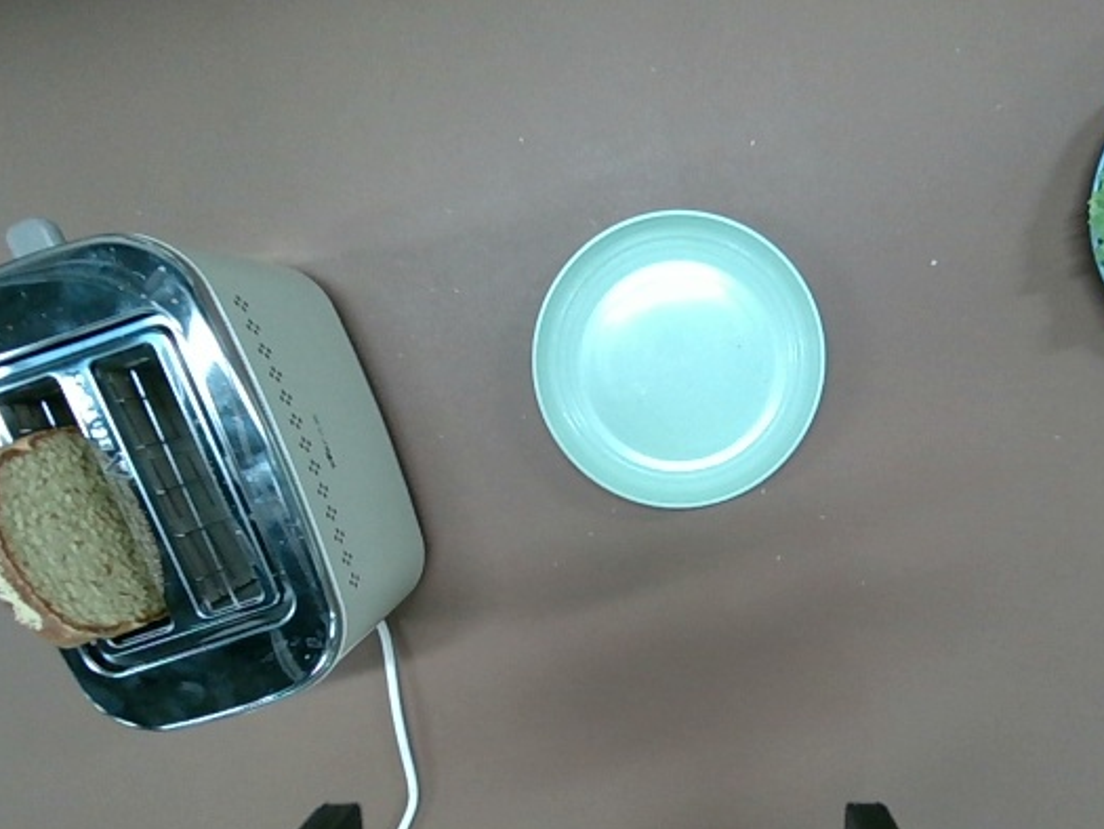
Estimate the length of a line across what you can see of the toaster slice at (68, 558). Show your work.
Actual span ≈ 10.4 cm
Edge pixels: (21, 439), (101, 639)
Span in pixels = √((101 − 21)² + (639 − 439)²) = 215 px
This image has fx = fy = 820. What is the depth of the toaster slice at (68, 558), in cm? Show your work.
Distance from the camera = focal length × actual span ÷ span in pixels = 820 × 10.4 ÷ 215 = 39.7 cm
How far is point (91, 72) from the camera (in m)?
0.541
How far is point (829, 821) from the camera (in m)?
0.649
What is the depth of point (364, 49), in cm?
53.8
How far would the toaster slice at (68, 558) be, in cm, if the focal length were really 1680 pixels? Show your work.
Distance from the camera = focal length × actual span ÷ span in pixels = 1680 × 10.4 ÷ 215 = 81.3 cm
